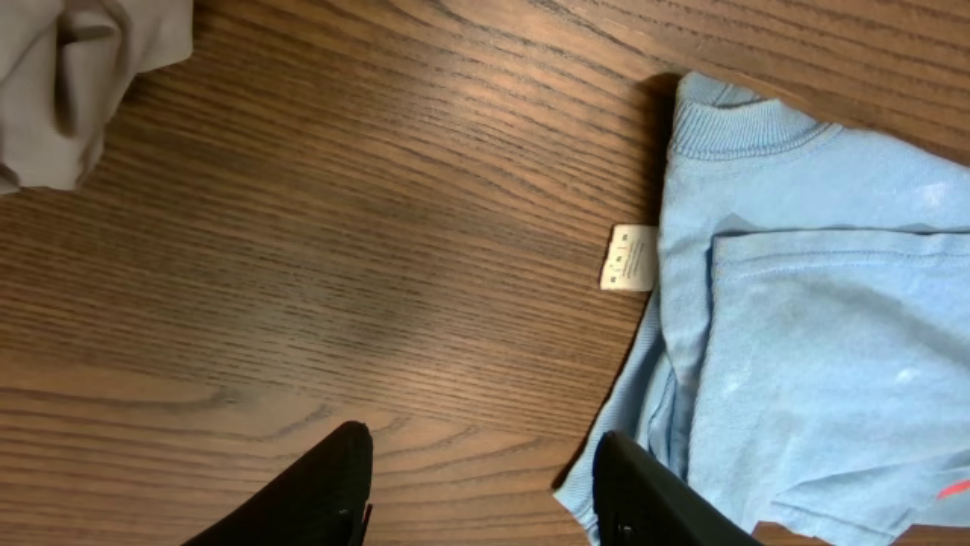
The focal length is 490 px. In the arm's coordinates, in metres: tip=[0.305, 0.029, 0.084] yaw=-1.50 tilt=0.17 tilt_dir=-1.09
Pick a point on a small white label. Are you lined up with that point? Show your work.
Small white label: pixel (631, 257)
Spot straight below the gripper: (446, 269)
Gap right in the picture ≈ 0.071 m
Gap up in the picture ≈ 0.002 m
Picture right, in the arm's axes = (cos(yaw), sin(yaw)) = (cos(-1.50), sin(-1.50)) = (0.071, -0.997)
Picture up, in the arm's axes = (-sin(yaw), cos(yaw)) = (0.997, 0.071)
Move = gap right × picture right + gap up × picture up = 0.071 × (0.071, -0.997) + 0.002 × (0.997, 0.071) = (0.007, -0.071) m
Goal = tip + move = (0.305, 0.029) + (0.007, -0.071) = (0.312, -0.042) m
Length of the move = √(0.007² + (-0.071)²) = 0.071 m
Lined up (within 0.02 m)? 0.071 ≥ 0.02, so no
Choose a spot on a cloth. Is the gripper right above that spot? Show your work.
Cloth: pixel (793, 387)
Spot straight below the gripper: (446, 269)
Gap right in the picture ≈ 0.141 m
Gap up in the picture ≈ -0.051 m
Picture right, in the arm's axes = (cos(yaw), sin(yaw)) = (cos(-1.50), sin(-1.50)) = (0.071, -0.997)
Picture up, in the arm's axes = (-sin(yaw), cos(yaw)) = (0.997, 0.071)
Move = gap right × picture right + gap up × picture up = 0.141 × (0.071, -0.997) + (-0.051) × (0.997, 0.071) = (-0.041, -0.144) m
Goal = tip + move = (0.305, 0.029) + (-0.041, -0.144) = (0.264, -0.115) m
Length of the move = √((-0.041)² + (-0.144)²) = 0.150 m
Lined up (within 0.02 m)? 0.150 ≥ 0.02, so no
